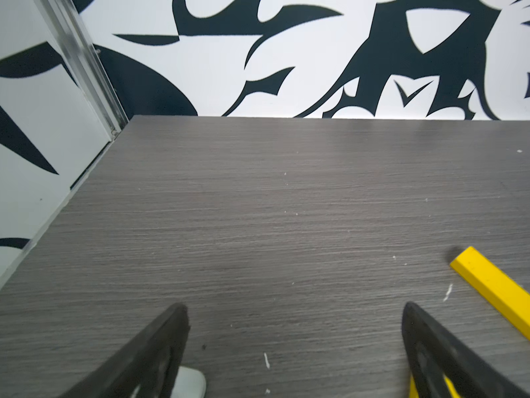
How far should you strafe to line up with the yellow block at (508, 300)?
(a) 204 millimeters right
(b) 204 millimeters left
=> (a) 204 millimeters right
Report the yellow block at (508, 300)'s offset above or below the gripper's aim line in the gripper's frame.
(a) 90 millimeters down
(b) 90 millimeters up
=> (a) 90 millimeters down
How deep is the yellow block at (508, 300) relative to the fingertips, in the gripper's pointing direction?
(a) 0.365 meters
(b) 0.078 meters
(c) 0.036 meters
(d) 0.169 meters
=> (b) 0.078 meters
